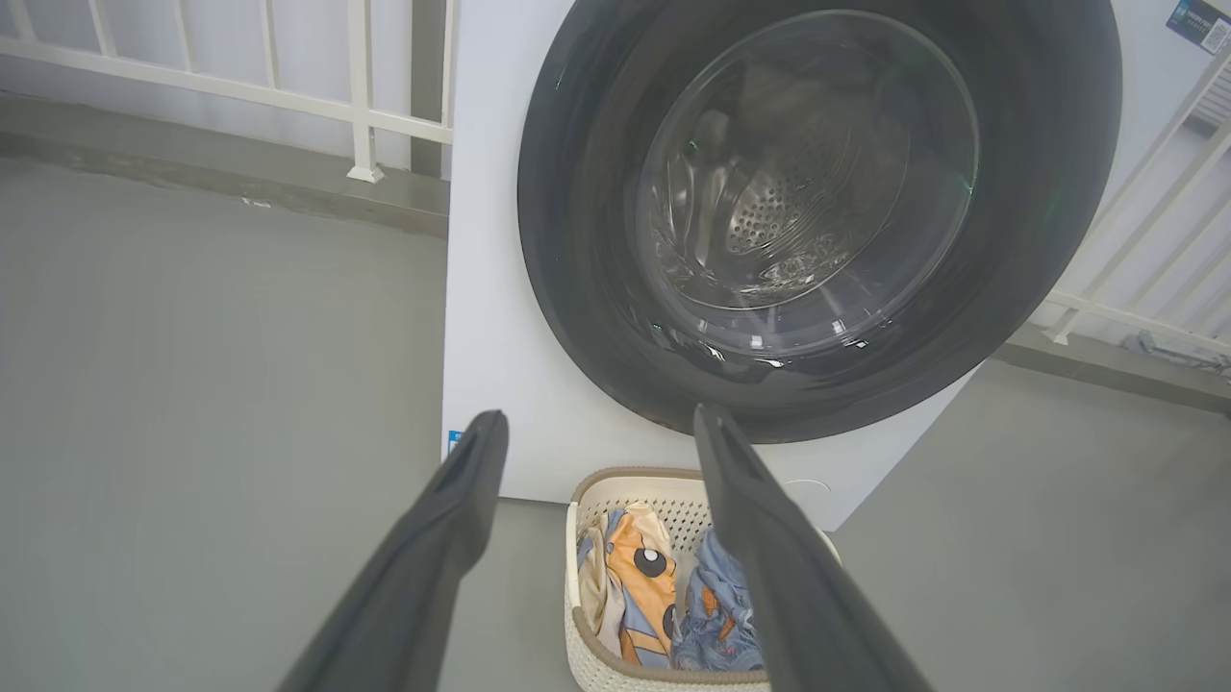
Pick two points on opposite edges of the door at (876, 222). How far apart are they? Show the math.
Real span ≈ 46.7 cm
Edges: (518, 222), (1089, 222)
Apparent span = 1089 − 518 = 571 px
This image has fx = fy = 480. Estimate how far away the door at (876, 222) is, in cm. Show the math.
Depth = focal length × real span / apparent span = 480 × 46.7 / 571 = 39.3 cm
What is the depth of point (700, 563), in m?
0.586
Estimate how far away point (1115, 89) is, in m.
0.316
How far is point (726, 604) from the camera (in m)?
0.516
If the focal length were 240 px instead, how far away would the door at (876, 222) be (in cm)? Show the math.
Depth = focal length × real span / apparent span = 240 × 46.7 / 571 = 19.6 cm
